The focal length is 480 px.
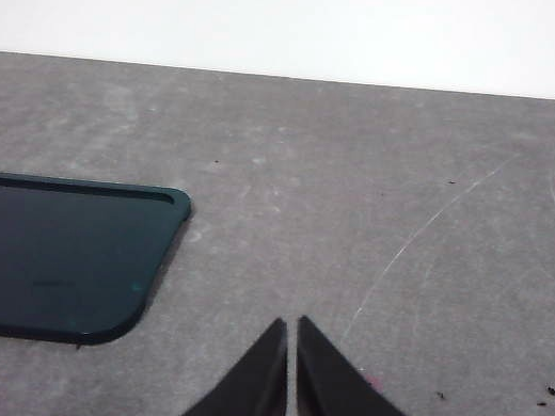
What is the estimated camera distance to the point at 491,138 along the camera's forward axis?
55.4 centimetres

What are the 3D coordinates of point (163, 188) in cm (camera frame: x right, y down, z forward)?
(-9.4, -1.6, 40.0)

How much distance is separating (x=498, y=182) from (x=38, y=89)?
53.7 cm

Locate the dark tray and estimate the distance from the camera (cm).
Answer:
[41,255], 32.4 cm

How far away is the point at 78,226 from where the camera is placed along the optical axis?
0.354 meters

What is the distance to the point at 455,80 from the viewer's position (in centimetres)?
67.5

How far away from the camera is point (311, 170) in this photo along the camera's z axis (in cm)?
45.9

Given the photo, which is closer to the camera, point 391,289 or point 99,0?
point 391,289

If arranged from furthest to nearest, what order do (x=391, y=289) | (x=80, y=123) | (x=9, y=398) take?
(x=80, y=123)
(x=391, y=289)
(x=9, y=398)

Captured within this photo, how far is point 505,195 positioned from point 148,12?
52.1 centimetres

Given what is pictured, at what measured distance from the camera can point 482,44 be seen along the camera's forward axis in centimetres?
64.7

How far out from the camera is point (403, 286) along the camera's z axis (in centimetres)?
32.1

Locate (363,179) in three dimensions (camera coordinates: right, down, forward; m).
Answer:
(0.081, -0.027, 0.450)

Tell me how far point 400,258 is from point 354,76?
1.338 ft

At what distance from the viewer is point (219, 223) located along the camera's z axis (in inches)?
14.69

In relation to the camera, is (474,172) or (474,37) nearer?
(474,172)

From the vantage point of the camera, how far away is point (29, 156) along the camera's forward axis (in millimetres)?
450

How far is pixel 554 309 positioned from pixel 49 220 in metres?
0.355
